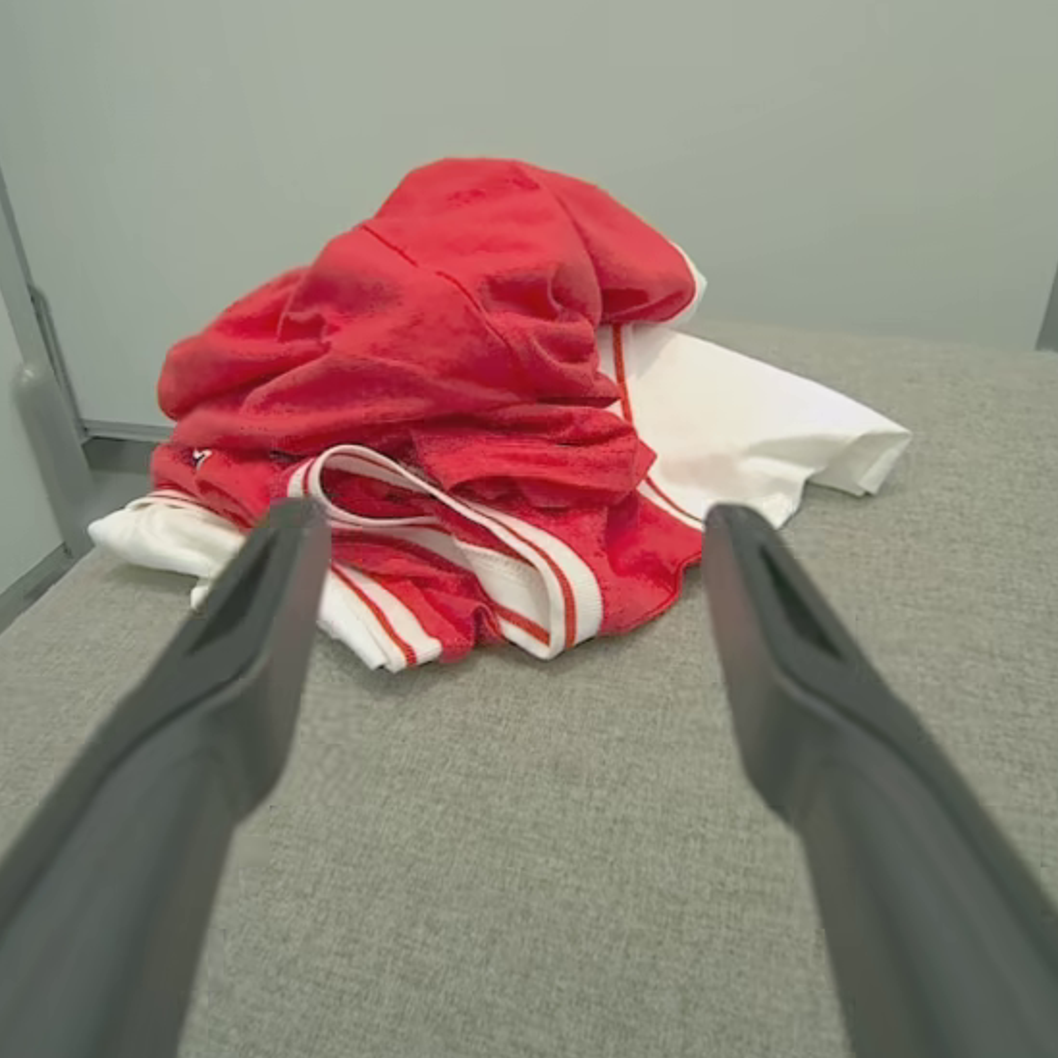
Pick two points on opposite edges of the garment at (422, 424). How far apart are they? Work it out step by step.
Real size ≈ 17.9 cm
Edges: (257, 291), (655, 612)
Apparent size = √((655 − 257)² + (612 − 291)²) = 511 px
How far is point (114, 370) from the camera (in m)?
1.02
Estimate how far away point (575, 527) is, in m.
0.29
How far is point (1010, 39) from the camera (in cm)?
65.5
